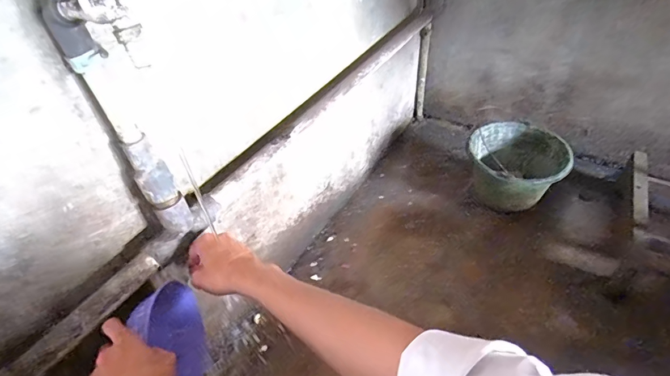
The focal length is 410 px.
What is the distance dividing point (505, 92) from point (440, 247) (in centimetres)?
53.5

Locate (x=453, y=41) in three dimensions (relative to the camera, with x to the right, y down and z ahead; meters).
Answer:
(0.346, -0.427, 1.194)

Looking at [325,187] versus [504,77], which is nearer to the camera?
[325,187]

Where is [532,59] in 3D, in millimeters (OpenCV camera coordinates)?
(531, -346, 1102)

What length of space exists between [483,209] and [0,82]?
1007mm

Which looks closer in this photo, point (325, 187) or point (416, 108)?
point (325, 187)

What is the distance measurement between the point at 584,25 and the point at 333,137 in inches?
26.68

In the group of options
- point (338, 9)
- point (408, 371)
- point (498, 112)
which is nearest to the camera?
point (408, 371)

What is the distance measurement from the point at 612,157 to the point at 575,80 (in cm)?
27.4

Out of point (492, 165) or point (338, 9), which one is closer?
point (338, 9)

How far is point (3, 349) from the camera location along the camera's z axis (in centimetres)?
46.1

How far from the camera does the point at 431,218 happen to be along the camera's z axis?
3.535 ft

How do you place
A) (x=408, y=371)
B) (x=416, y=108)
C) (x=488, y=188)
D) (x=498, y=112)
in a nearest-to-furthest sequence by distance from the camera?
(x=408, y=371)
(x=488, y=188)
(x=498, y=112)
(x=416, y=108)

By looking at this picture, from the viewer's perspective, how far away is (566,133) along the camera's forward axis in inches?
46.77

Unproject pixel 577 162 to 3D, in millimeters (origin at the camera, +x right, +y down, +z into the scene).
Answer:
(734, -76, 1240)

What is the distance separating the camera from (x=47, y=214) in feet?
1.482

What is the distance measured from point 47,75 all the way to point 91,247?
0.211 meters

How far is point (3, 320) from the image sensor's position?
0.452 metres

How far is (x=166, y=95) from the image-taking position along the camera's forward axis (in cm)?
53.8

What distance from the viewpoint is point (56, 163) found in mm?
446

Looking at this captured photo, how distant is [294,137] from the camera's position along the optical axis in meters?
0.722

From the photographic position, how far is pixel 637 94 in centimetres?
104.3

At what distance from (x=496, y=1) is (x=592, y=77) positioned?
0.313 meters
